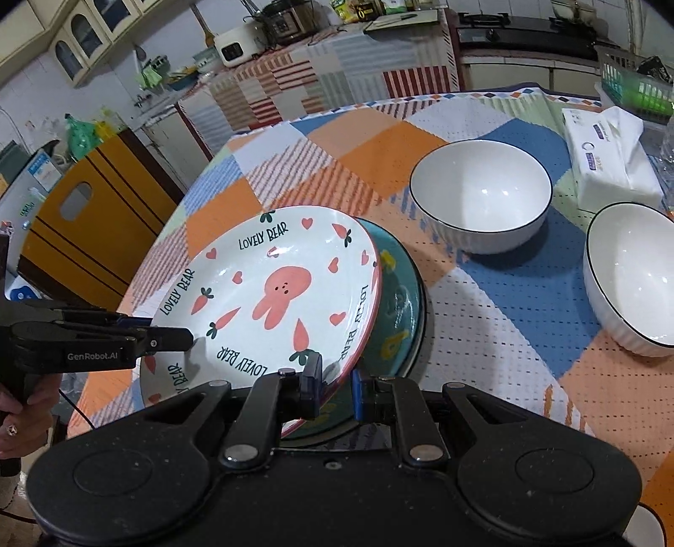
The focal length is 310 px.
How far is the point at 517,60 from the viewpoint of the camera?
748 mm

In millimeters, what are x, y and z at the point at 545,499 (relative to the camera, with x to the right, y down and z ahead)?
(37, 36, 36)

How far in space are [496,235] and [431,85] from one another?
44.43 inches

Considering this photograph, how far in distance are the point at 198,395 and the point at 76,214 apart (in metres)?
0.696

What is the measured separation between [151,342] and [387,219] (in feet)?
0.802

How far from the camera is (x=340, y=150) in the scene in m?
0.419

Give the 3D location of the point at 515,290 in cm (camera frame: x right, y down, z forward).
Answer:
(14.7, -0.2, 22.2)

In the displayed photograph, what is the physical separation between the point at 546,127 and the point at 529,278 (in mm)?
252

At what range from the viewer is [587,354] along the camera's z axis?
17.1 centimetres

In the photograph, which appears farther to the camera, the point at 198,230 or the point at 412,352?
the point at 198,230

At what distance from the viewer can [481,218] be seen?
0.861 feet

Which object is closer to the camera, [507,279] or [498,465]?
[498,465]

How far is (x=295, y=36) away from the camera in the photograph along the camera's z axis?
3.563 feet

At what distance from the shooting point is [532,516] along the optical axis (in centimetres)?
3.4

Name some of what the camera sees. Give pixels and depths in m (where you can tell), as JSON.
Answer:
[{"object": "tissue pack", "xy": [607, 164]}, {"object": "green basket", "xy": [632, 84]}, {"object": "yellow wooden chair", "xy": [84, 219], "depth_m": 0.518}, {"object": "teal plate", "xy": [398, 312], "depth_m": 0.193}]

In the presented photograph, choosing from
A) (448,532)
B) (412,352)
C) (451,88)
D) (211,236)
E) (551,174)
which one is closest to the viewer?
(448,532)

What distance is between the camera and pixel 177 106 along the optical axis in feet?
4.323

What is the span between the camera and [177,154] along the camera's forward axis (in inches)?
64.74
